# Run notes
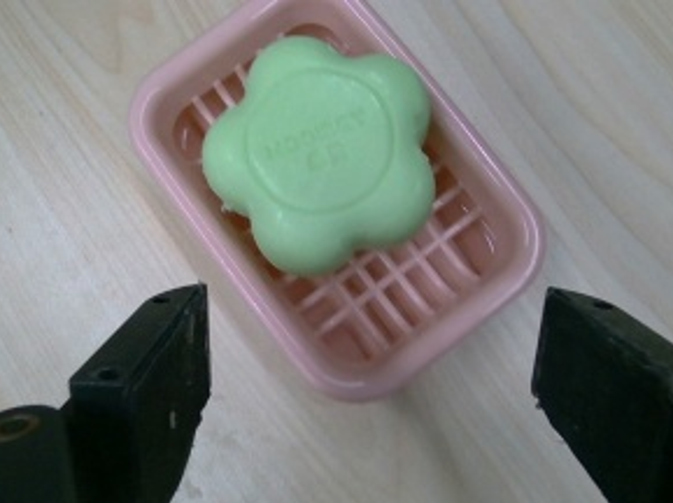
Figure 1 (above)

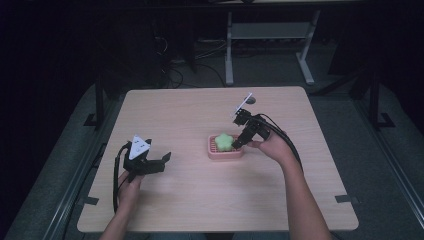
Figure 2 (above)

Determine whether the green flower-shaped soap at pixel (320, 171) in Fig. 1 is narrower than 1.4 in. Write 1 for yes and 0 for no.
0
